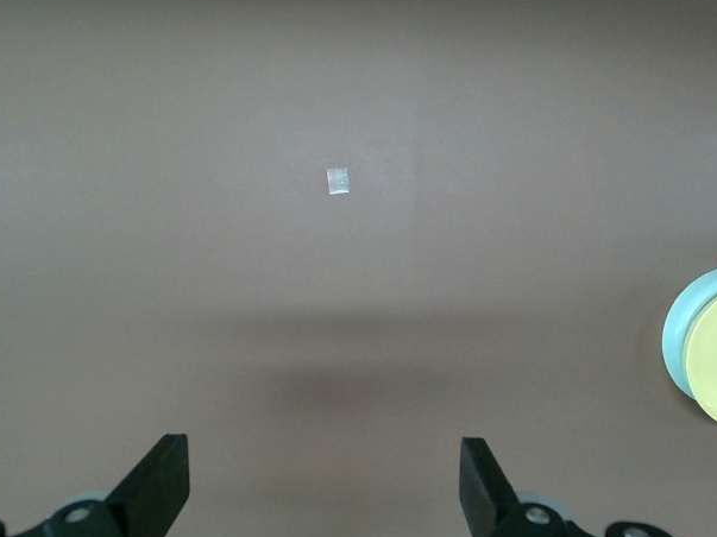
The camera's distance to the surface at (221, 227) comes out to fifty-six centimetres.
From where the picture was taken, the surface at (499, 198) is about fifty-five centimetres away.
From the viewpoint of this photo, the surface at (543, 324) is fifty-seven centimetres away.
